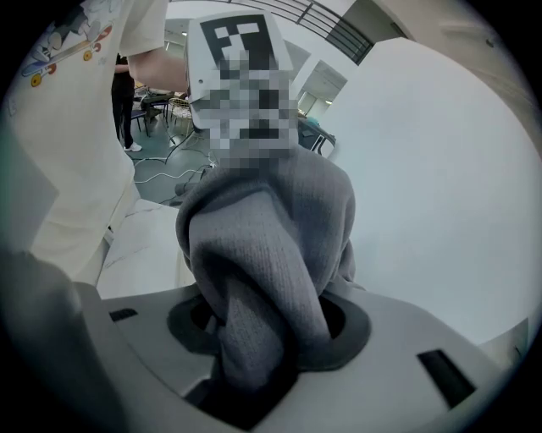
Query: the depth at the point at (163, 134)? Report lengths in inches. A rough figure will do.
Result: 66 inches
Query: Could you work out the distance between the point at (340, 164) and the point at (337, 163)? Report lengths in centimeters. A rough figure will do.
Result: 7 centimeters
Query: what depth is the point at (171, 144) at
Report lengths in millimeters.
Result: 1645 millimeters
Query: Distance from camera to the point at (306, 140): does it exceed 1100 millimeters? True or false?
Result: true
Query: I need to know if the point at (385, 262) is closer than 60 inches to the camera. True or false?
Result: true
